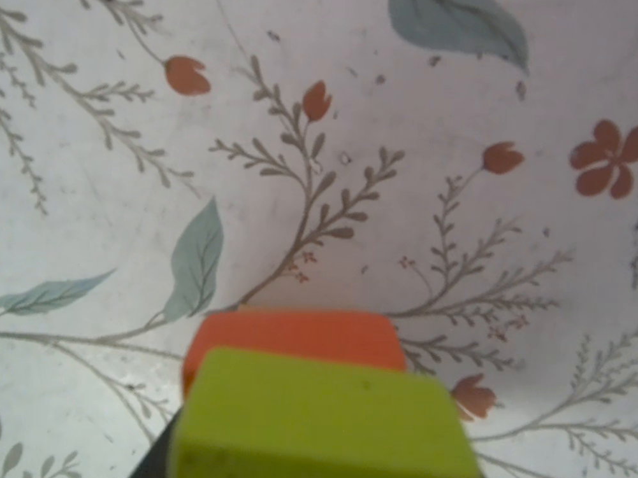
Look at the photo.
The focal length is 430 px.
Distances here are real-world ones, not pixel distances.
Straight-line distance, the spot at (281, 229) to the spot at (409, 18): 50 mm.
The depth of the spot at (44, 98) is 88 mm.
Taking depth into account, the spot at (101, 438) and the spot at (212, 153) are 74 mm apart.
Between the spot at (101, 438) and the spot at (212, 153), the one that lies farther from the camera is the spot at (101, 438).
The straight-line distance between the spot at (44, 98) and the spot at (273, 270) is 61 mm.
The range from the camera to the spot at (543, 95) is 90 mm.
